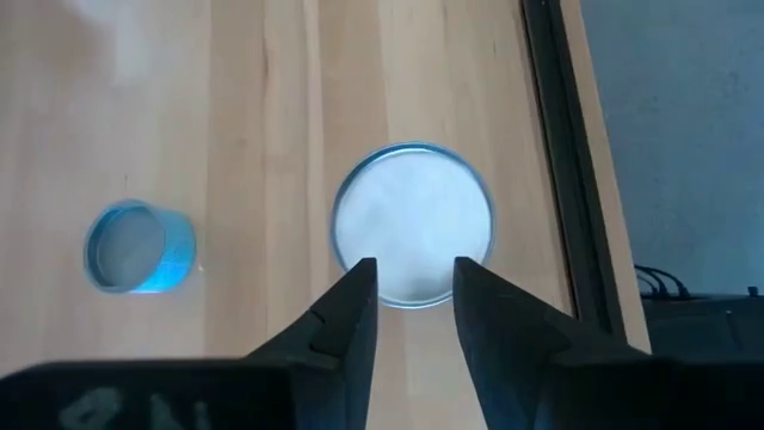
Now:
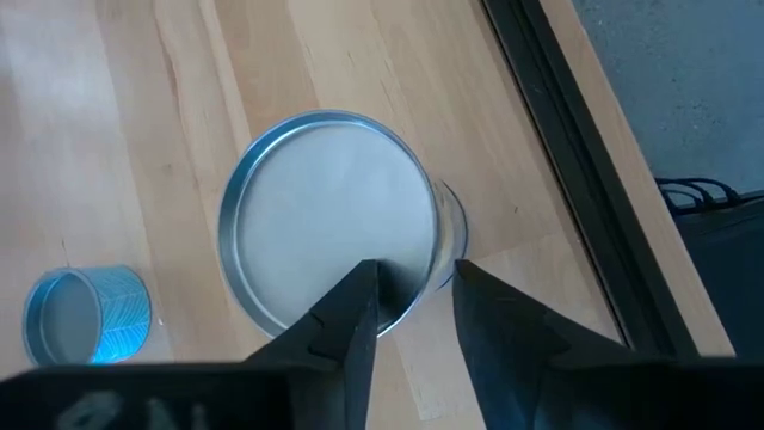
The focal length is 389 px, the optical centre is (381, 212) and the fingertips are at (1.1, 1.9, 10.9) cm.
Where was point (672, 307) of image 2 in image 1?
[623, 334]
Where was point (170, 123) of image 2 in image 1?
[253, 107]
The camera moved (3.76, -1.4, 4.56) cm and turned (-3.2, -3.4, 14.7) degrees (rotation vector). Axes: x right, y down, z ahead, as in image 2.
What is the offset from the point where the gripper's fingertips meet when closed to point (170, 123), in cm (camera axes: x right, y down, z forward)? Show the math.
Same point in image 1: (253, 107)
Lens distortion: small
Corrected for the turn = (253, 107) rotated by (3.2, 3.4, -14.7) degrees = (251, 119)
Disparity in x = 251 - 170 = 81 px
Pixels from centre = 251 - 381 = -130 px
Depth = (focal length * move right - pixels from centre * move ahead) / disparity = (389 * 3.76 - (-130) * 4.56) / 81 = (1462.64 - (-592.8)) / 81 = 2055.44 / 81 = 25.4 cm
Right of the camera ~ -14.0 cm
Down from the camera ~ -5.8 cm
Offset = (right, down, depth) - fingertips = (-14.0, -5.8, 25.4) - (1.1, 1.9, 10.9) = (-15.1, -7.7, 14.5) cm
Between the fingers? no
